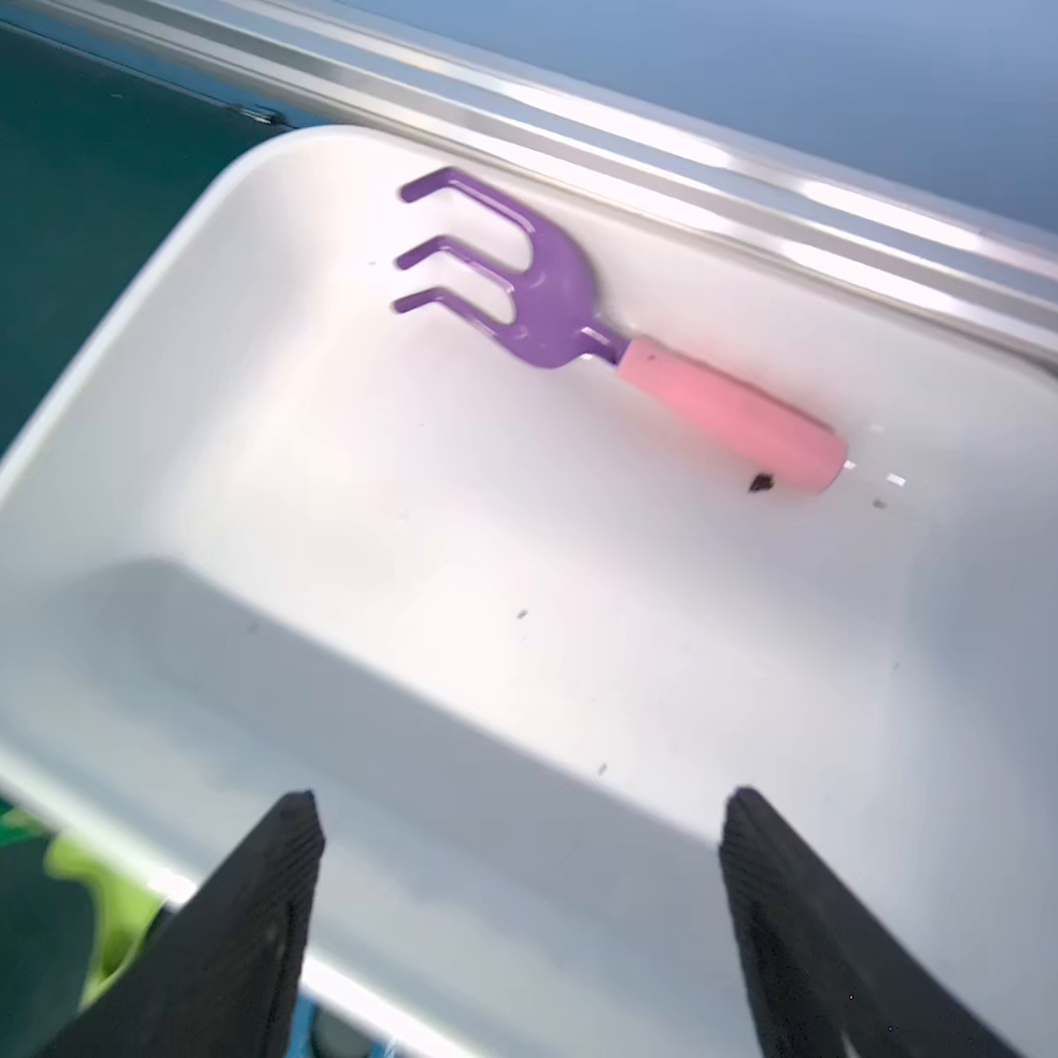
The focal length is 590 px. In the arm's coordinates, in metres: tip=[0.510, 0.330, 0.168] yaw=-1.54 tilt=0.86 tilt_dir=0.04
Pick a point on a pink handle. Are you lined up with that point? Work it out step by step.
Pink handle: at (734, 420)
Going straight down, the gripper lands at: (509, 809)
Offset right in the image ~ 0.094 m
Offset up in the image ~ 0.140 m
Image right, in the arm's axes = (cos(yaw), sin(yaw)) = (cos(-1.54), sin(-1.54)) = (0.031, -1.000)
Image up, in the arm's axes = (-sin(yaw), cos(yaw)) = (1.000, 0.031)
Move = offset right * image right + offset up * image up = 0.094 * (0.031, -1.000) + 0.140 * (1.000, 0.031) = (0.143, -0.090) m
Target = tip + move = (0.510, 0.330) + (0.143, -0.090) = (0.653, 0.240) m
Distance to move = sqrt(0.143**2 + (-0.090)**2) = 0.169 m
Lined up (within 0.02 m)? 0.169 >= 0.02, so no
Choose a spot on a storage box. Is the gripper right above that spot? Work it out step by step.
Storage box: at (439, 566)
Going straight down, the gripper lands at: (509, 809)
Offset right in the image ~ -0.031 m
Offset up in the image ~ 0.090 m
Image right, in the arm's axes = (cos(yaw), sin(yaw)) = (cos(-1.54), sin(-1.54)) = (0.031, -1.000)
Image up, in the arm's axes = (-sin(yaw), cos(yaw)) = (1.000, 0.031)
Move = offset right * image right + offset up * image up = -0.031 * (0.031, -1.000) + 0.090 * (1.000, 0.031) = (0.089, 0.034) m
Target = tip + move = (0.510, 0.330) + (0.089, 0.034) = (0.599, 0.364) m
Distance to move = sqrt(0.089**2 + 0.034**2) = 0.095 m
Lined up (within 0.02 m)? 0.095 >= 0.02, so no
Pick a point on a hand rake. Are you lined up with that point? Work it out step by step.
Hand rake: at (558, 301)
Going straight down, the gripper lands at: (509, 809)
Offset right in the image ~ 0.021 m
Offset up in the image ~ 0.186 m
Image right, in the arm's axes = (cos(yaw), sin(yaw)) = (cos(-1.54), sin(-1.54)) = (0.031, -1.000)
Image up, in the arm's axes = (-sin(yaw), cos(yaw)) = (1.000, 0.031)
Move = offset right * image right + offset up * image up = 0.021 * (0.031, -1.000) + 0.186 * (1.000, 0.031) = (0.187, -0.015) m
Target = tip + move = (0.510, 0.330) + (0.187, -0.015) = (0.697, 0.315) m
Distance to move = sqrt(0.187**2 + (-0.015)**2) = 0.188 m
Lined up (within 0.02 m)? 0.188 >= 0.02, so no
